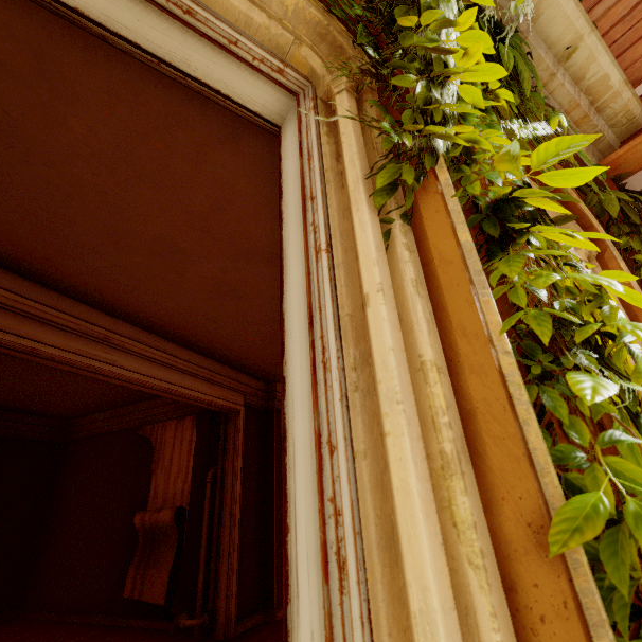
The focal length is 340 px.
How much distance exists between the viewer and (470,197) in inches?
44.6

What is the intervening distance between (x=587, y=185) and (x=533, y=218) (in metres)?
2.59

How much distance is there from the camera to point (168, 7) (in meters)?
1.24

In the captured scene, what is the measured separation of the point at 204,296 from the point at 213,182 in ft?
5.54

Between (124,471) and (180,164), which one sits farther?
(124,471)

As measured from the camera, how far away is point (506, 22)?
7.30ft

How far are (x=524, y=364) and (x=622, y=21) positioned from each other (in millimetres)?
4663

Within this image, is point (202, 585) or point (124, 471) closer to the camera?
point (202, 585)

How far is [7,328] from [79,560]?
5.90 m

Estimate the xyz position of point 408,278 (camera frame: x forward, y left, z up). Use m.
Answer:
(0.95, -0.25, 0.12)

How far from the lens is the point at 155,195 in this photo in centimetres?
277

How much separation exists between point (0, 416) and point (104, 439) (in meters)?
2.11

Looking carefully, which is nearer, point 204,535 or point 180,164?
point 180,164

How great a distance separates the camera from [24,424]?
7731mm

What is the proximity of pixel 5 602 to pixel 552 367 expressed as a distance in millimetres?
10581

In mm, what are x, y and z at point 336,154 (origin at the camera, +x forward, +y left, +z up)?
(1320, -61, 648)

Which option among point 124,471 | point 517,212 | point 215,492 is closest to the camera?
point 517,212

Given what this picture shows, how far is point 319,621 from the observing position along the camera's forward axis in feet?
2.24

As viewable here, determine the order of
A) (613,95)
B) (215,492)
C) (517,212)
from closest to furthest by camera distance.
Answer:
1. (517,212)
2. (613,95)
3. (215,492)

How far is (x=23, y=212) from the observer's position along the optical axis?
2836 millimetres

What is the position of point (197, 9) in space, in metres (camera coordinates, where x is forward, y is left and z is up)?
(1.26, 0.45, 1.14)

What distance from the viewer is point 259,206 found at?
293 cm

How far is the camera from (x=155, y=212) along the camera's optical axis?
2.92 m
